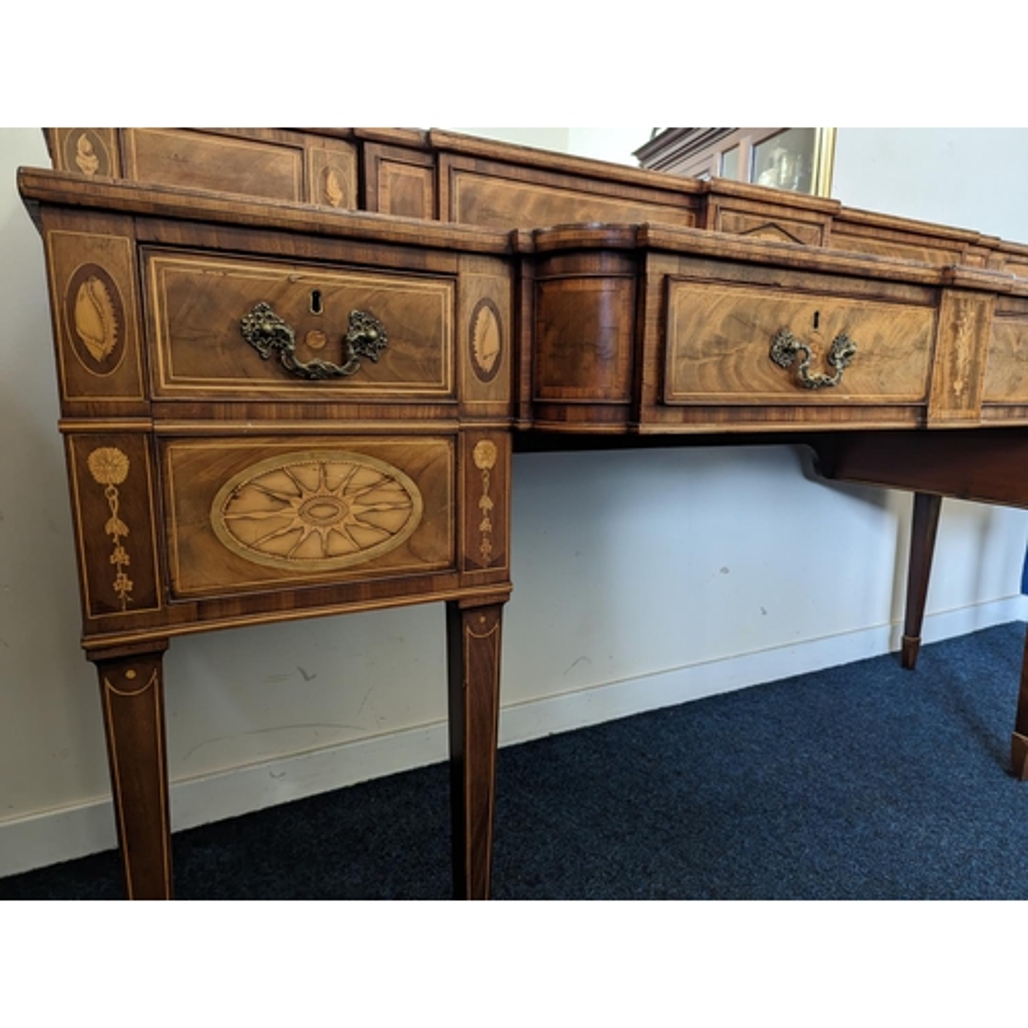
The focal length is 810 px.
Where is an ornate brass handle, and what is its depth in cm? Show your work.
Position in the image: (284, 342)
Edge pixels: (243, 336), (381, 350)
Size in the image = √((381 − 243)² + (350 − 336)²) = 139 px
True size ≈ 14.0 cm
Depth = focal length × true size ÷ size in the image = 810 × 14.0 ÷ 139 = 81.6 cm
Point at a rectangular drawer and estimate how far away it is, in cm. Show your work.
Position in the image: (305, 321)
Edge pixels: (149, 313), (453, 342)
Size in the image = √((453 − 149)² + (342 − 313)²) = 305 px
True size ≈ 31.2 cm
Depth = focal length × true size ÷ size in the image = 810 × 31.2 ÷ 305 = 82.9 cm
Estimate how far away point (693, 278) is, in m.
0.93
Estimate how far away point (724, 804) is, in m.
1.48
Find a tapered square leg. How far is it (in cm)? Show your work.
Position in the image: (473, 739)
Edge pixels: (471, 897), (473, 605)
Size in the image = √((473 − 471)² + (897 − 605)²) = 292 px
True size ≈ 36.4 cm
Depth = focal length × true size ÷ size in the image = 810 × 36.4 ÷ 292 = 101.0 cm
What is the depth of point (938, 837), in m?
1.39
